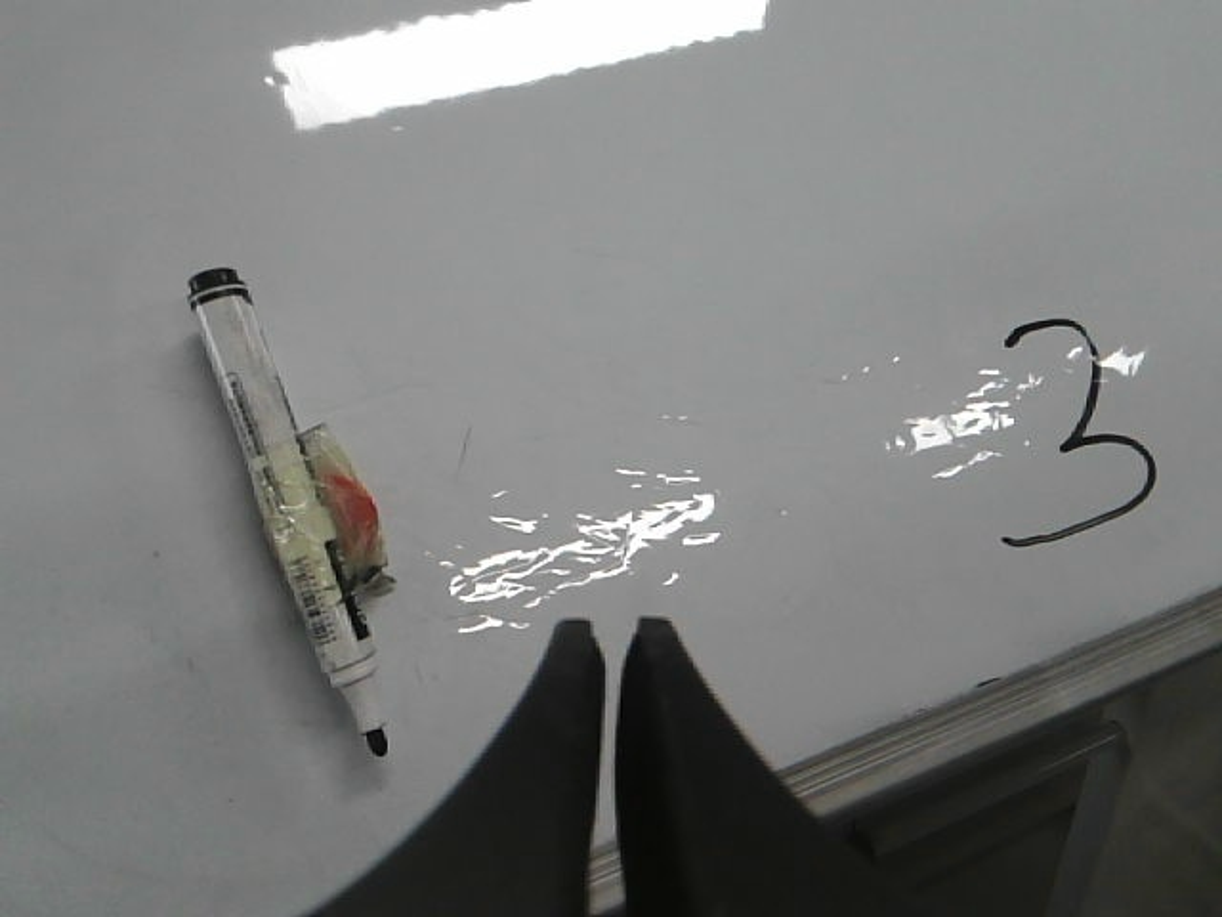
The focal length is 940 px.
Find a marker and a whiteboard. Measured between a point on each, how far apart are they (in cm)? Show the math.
Marker: pixel (298, 526), depth ≈ 25.2 cm
Whiteboard: pixel (646, 319), depth ≈ 30.8 cm
Gap in the image plane ≈ 11.3 cm
Depth gap = 30.8 − 25.2 = 5.6 cm
Distance = √(gap in the image plane² + depth gap²) = √(11.3² + 5.6²) = 12.6 cm
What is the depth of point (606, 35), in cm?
31.5
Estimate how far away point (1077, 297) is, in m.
0.348
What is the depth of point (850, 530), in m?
0.316
